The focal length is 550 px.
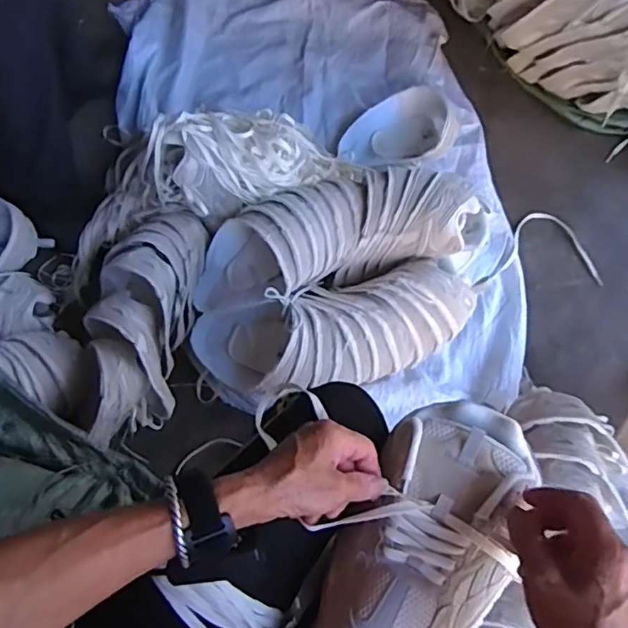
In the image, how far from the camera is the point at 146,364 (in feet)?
2.87

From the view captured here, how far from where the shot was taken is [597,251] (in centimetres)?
114.3

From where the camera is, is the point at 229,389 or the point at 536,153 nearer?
the point at 229,389

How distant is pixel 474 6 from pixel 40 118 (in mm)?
955

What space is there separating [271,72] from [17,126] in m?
0.60

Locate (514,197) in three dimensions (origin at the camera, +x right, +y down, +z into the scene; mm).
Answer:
(392, -230, 1173)

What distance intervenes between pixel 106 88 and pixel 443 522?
1.27 metres

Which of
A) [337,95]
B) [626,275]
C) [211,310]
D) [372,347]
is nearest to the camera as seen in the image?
[372,347]

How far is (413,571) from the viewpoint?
0.42 metres

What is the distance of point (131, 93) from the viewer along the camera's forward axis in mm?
1297

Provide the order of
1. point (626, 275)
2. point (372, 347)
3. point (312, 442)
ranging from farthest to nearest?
point (626, 275), point (372, 347), point (312, 442)

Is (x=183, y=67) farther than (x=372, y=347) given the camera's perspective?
Yes

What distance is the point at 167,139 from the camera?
0.92 metres

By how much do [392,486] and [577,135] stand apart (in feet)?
3.50

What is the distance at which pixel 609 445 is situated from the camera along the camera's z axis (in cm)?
89.4

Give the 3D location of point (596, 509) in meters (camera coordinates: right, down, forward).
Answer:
(0.182, 0.128, 0.379)

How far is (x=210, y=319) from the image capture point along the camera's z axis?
3.249ft

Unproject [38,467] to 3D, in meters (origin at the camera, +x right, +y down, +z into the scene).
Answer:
(-0.416, 0.232, 0.780)

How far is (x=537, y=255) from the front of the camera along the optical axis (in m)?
1.14

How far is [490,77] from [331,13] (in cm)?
39.7

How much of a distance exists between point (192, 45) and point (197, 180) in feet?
1.90

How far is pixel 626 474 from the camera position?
35.50 inches

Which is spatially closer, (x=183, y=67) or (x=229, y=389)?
(x=229, y=389)
